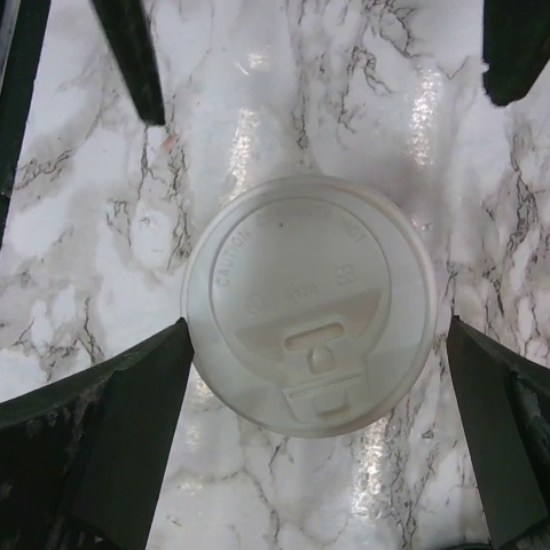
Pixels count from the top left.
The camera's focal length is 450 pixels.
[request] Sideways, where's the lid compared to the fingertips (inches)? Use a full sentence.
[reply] The off-center distance of the lid from the gripper centerline is 0.1 inches to the left.
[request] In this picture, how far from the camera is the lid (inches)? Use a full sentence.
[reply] The picture puts the lid at a depth of 5.7 inches.
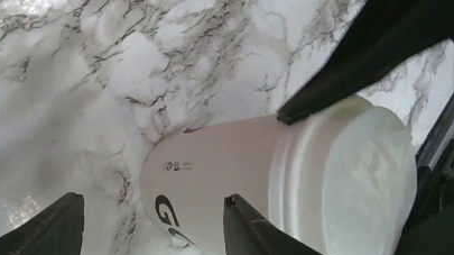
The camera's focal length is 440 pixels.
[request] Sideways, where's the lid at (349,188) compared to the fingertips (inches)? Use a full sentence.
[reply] The off-center distance of the lid at (349,188) from the gripper centerline is 3.0 inches to the right.
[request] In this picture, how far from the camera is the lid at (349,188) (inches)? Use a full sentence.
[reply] The picture puts the lid at (349,188) at a depth of 6.8 inches.
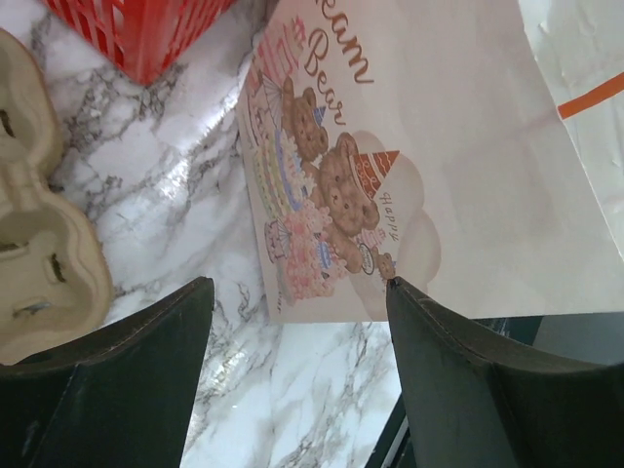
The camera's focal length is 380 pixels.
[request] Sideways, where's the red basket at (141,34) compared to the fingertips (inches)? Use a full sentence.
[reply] The off-center distance of the red basket from the gripper centerline is 4.1 inches to the left.
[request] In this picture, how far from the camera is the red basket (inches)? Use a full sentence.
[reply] The picture puts the red basket at a depth of 9.4 inches.
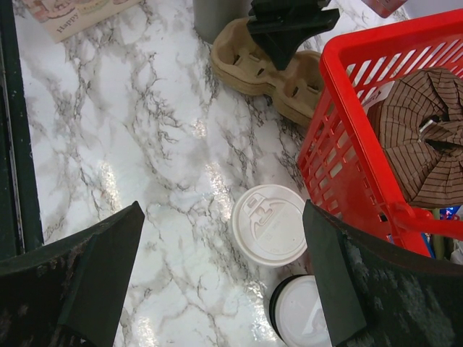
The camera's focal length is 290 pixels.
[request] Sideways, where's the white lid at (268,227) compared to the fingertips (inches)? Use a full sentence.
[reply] The off-center distance of the white lid at (268,227) from the gripper centerline is 1.7 inches to the right.
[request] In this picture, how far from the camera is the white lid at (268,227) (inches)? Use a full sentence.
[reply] The picture puts the white lid at (268,227) at a depth of 12.0 inches.
